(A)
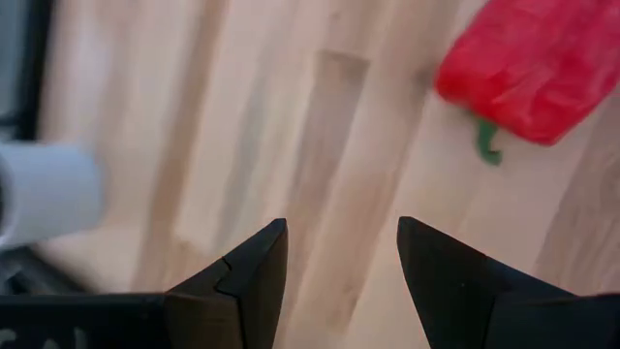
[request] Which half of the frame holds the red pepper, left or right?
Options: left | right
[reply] right
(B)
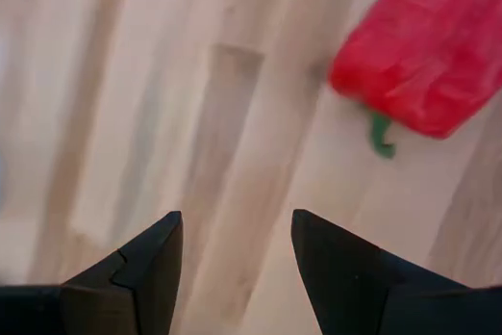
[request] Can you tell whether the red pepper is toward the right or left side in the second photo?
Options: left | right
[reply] right
